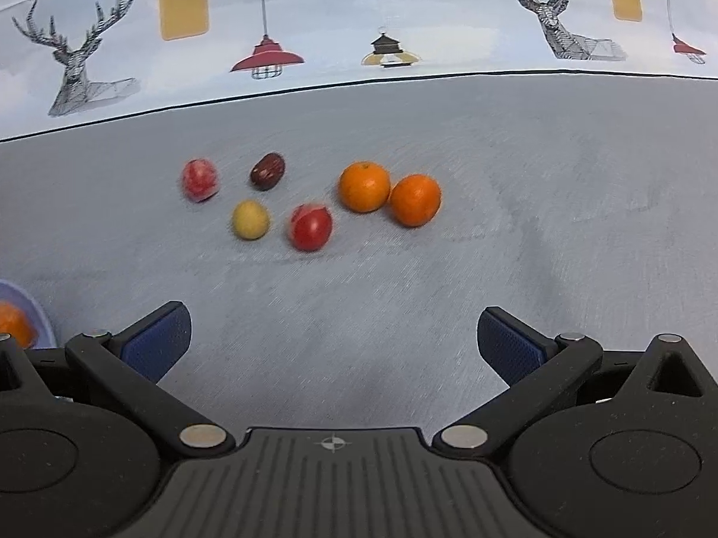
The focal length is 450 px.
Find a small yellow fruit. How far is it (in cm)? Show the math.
Position in the image: (251, 220)
Opposite edges: (230, 220), (271, 220)
Apparent span = 271 - 230 = 41 px
Real span ~ 2.9 cm
Distance = focal length * real span / apparent span = 450 * 2.9 / 41 = 31.8 cm
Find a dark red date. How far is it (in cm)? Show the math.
Position in the image: (268, 170)
Opposite edges: (254, 186), (283, 157)
Apparent span = sqrt((283 - 254)**2 + (186 - 157)**2) = 41 px
Real span ~ 3.2 cm
Distance = focal length * real span / apparent span = 450 * 3.2 / 41 = 35.1 cm
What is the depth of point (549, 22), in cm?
49.9
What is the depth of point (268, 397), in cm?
22.9
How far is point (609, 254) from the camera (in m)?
0.277
